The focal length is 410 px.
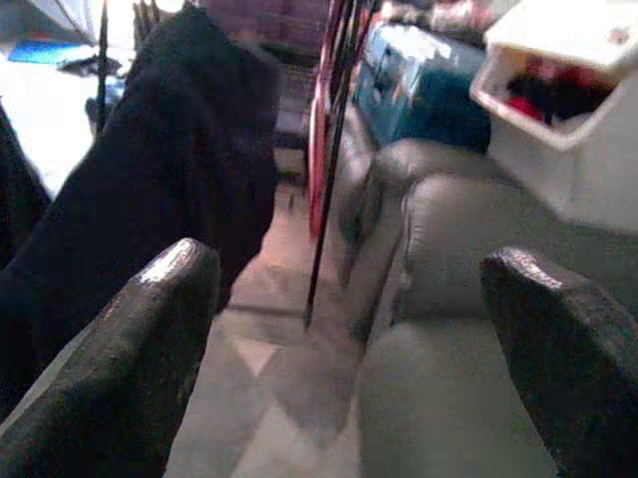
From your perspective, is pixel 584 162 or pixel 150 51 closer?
pixel 150 51

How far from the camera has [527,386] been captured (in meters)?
0.08

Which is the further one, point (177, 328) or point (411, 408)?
point (411, 408)

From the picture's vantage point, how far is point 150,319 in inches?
2.55

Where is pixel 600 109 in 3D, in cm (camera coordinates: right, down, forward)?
(36.3, -16.3, 51.2)

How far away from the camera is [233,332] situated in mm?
1014

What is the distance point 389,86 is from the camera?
96.9 centimetres

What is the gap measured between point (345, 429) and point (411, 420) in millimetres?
446

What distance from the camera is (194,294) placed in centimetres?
8.0

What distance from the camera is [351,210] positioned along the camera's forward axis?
947 mm

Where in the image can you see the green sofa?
(449, 298)

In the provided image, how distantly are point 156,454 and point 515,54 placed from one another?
0.87 metres

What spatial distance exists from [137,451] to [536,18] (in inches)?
32.66

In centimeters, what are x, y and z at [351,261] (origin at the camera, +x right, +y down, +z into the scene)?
(8.8, 6.6, 104.5)

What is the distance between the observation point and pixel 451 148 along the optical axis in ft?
2.60

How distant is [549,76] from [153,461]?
2.726ft

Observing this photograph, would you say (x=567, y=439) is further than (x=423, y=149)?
No

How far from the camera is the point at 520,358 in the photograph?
8.3 centimetres
